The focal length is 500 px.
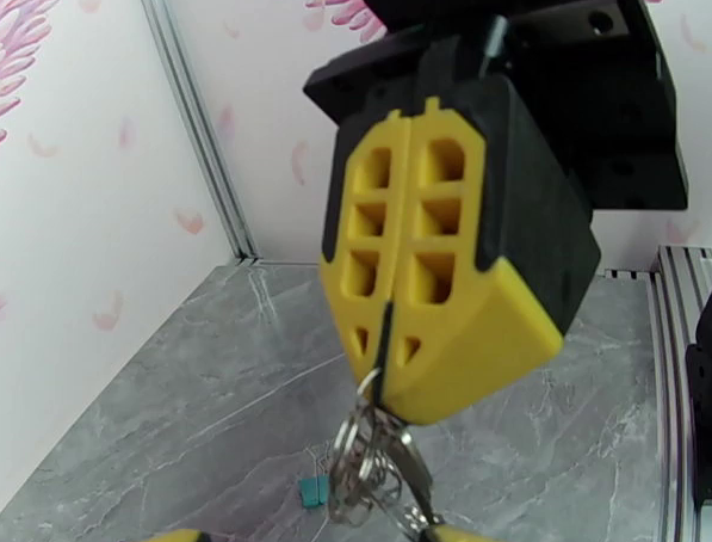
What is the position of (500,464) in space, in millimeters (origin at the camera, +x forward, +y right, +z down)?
(417, 134, 173)

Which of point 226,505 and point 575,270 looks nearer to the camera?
point 575,270

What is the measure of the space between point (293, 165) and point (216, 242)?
0.215 meters

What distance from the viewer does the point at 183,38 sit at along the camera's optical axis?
75.6 cm

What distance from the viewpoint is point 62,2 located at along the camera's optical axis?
568mm

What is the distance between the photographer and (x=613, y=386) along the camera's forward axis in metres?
0.453

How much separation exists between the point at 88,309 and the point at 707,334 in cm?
75.5

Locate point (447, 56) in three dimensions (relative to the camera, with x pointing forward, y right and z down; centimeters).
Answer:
(10.6, 2.2, -4.9)

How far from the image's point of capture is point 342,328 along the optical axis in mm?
113

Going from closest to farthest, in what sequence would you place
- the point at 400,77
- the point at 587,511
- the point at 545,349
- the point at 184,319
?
the point at 545,349
the point at 400,77
the point at 587,511
the point at 184,319

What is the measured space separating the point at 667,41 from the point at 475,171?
23.51 inches

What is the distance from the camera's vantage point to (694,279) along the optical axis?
54.5cm

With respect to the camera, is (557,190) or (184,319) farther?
(184,319)

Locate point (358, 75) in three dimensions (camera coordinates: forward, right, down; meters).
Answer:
(0.134, 0.001, -0.055)

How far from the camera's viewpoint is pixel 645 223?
2.025 ft

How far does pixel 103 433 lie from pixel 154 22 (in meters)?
0.664

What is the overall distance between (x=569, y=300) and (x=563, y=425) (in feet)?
1.273

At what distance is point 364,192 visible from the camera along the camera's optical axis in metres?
0.116

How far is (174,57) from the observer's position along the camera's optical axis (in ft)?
2.497

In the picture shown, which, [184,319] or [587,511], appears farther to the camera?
[184,319]

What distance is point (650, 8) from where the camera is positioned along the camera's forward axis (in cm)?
45.9

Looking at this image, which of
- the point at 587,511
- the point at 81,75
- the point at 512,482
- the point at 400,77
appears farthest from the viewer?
the point at 81,75

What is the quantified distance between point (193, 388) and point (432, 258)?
577 mm
